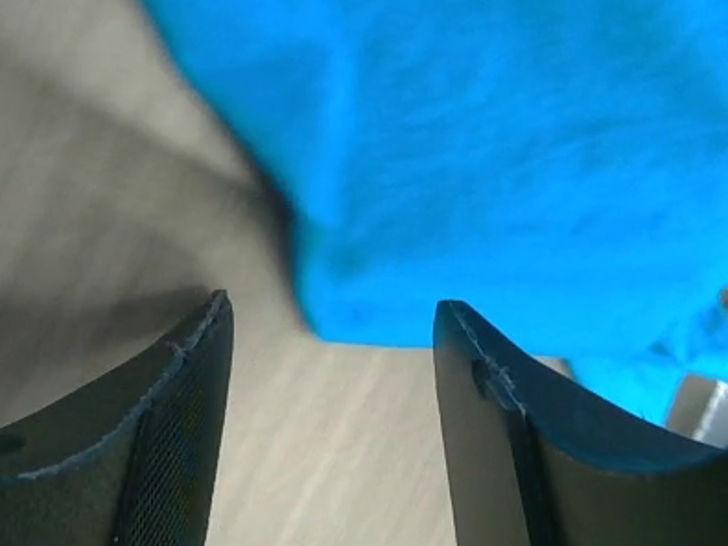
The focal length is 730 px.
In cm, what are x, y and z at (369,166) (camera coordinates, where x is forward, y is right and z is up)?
(15.8, 0.1, 2.3)

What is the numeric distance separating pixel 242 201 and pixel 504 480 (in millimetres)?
82

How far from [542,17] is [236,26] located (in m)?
0.067

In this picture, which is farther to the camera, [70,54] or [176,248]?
[176,248]

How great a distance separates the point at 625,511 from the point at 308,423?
14.1 cm

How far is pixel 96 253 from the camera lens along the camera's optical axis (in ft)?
0.419

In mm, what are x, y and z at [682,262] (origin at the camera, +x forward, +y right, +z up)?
(214, 94, 3)

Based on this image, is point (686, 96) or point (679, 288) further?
point (679, 288)

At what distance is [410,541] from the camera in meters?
0.248

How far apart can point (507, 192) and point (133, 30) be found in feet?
0.315

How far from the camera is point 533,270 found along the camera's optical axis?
0.194 metres

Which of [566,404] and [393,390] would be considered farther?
[393,390]

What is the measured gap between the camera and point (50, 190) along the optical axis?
0.117 meters

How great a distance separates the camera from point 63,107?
114 millimetres

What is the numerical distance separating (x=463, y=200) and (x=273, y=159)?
5.1 cm

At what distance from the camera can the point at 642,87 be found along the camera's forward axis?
167 millimetres

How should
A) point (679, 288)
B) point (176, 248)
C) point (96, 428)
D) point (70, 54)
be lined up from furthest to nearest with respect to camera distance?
point (679, 288), point (176, 248), point (70, 54), point (96, 428)

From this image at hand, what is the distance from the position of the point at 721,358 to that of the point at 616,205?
0.178 metres

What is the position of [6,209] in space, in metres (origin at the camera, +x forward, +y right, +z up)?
(0.114, -0.057, 0.010)

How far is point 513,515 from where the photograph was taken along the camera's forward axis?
83 mm

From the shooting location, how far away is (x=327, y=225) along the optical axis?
0.159m

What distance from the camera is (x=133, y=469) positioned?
3.06 inches

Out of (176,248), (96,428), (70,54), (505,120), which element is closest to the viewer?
(96,428)
